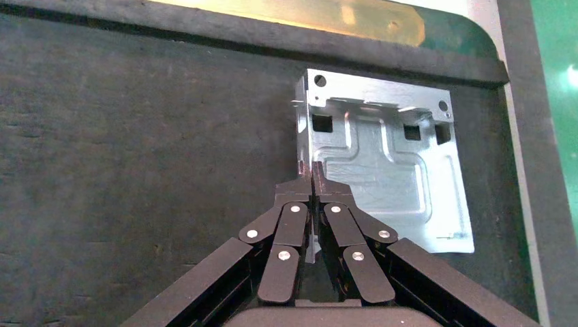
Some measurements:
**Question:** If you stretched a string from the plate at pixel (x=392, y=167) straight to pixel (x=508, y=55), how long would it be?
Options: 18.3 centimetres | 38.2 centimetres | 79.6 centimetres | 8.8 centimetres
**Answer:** 18.3 centimetres

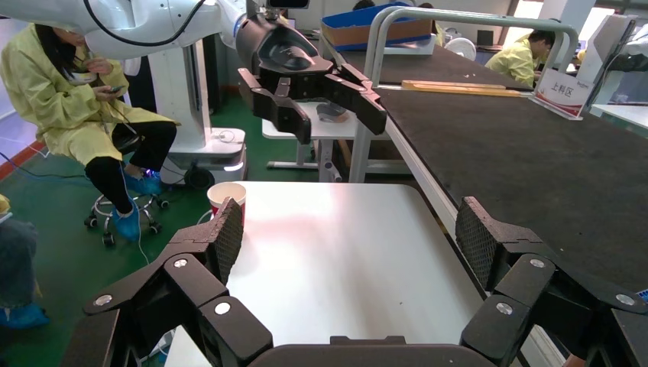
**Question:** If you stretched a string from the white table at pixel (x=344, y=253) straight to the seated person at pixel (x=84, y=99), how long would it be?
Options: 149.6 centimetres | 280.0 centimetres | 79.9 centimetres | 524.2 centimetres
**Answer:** 149.6 centimetres

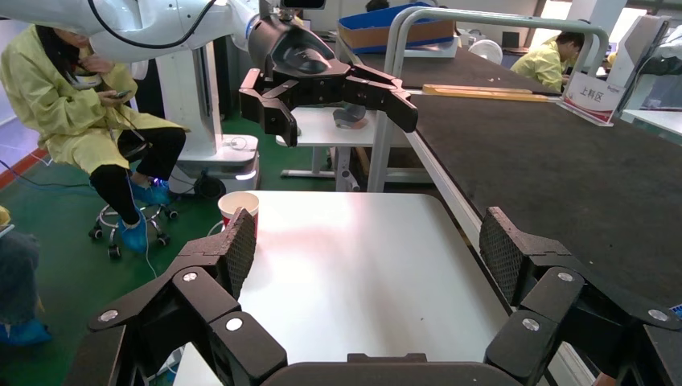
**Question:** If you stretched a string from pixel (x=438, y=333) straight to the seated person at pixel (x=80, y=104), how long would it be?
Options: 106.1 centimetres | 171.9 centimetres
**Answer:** 171.9 centimetres

